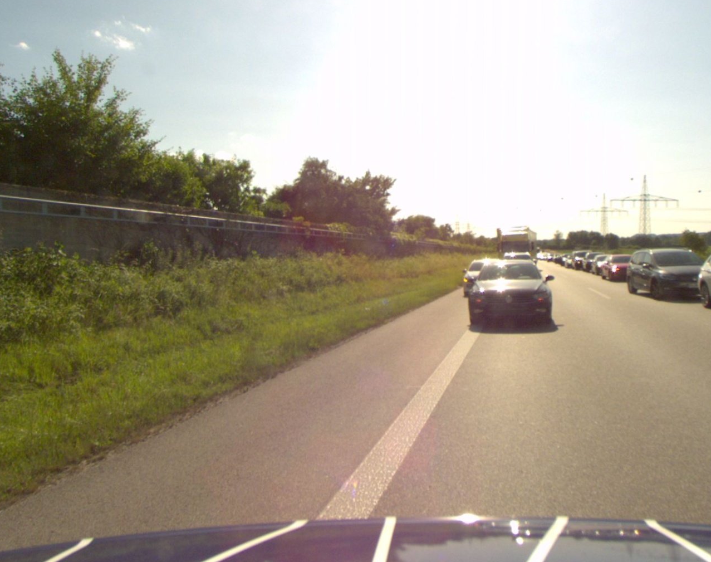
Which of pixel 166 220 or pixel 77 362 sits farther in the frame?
pixel 166 220

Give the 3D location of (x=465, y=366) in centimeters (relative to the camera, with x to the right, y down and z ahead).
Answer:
(172, 130, 774)

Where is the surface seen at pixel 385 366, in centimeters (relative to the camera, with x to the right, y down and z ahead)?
(50, 133, 804)

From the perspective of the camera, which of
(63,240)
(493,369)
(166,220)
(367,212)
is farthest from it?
(367,212)

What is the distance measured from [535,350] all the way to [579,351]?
0.73 meters

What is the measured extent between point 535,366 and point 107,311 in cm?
759

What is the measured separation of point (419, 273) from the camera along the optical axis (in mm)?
33075

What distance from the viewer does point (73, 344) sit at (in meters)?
8.41

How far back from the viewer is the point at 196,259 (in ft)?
45.7

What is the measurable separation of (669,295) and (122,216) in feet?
49.5

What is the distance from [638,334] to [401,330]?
4990 mm

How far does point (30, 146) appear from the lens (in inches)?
419

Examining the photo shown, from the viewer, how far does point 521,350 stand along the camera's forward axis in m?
8.71

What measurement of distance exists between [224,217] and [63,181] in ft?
15.0

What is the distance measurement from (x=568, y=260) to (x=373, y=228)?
31.4 m

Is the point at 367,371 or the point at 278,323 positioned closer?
the point at 367,371

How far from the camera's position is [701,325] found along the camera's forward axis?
34.8ft

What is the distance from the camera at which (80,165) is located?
1180 cm

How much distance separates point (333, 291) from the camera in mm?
18603

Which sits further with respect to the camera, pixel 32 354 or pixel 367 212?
pixel 367 212

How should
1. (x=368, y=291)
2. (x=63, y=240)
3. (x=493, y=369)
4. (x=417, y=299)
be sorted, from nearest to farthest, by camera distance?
1. (x=493, y=369)
2. (x=63, y=240)
3. (x=417, y=299)
4. (x=368, y=291)

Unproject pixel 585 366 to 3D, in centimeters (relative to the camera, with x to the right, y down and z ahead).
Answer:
(339, 125, 723)

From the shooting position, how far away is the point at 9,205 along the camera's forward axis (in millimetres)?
8919
